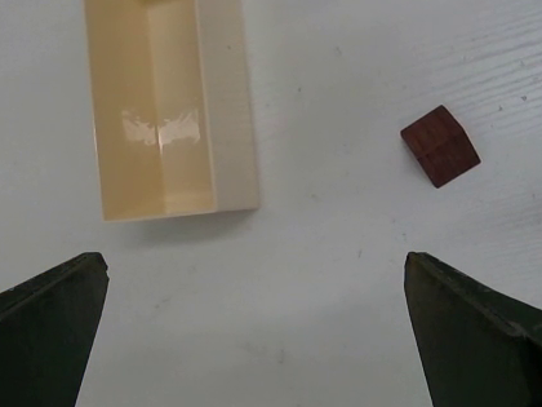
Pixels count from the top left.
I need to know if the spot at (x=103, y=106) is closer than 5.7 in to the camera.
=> No
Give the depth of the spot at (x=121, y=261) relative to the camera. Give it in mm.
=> 368 mm
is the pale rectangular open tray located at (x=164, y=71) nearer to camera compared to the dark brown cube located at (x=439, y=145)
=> No
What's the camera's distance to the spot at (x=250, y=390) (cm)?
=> 33.7 cm
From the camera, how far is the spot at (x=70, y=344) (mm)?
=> 126 mm
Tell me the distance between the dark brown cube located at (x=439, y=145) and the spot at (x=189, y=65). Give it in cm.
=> 17.5 cm
